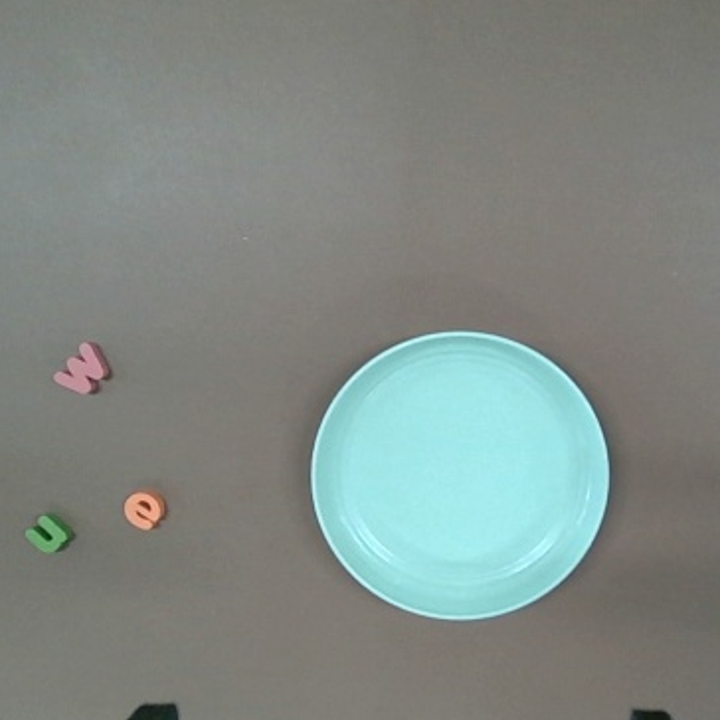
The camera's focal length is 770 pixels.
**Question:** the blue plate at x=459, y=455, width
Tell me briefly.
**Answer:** The blue plate at x=459, y=455: about 0.197 m.

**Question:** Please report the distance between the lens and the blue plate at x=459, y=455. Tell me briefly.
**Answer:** About 0.527 m.

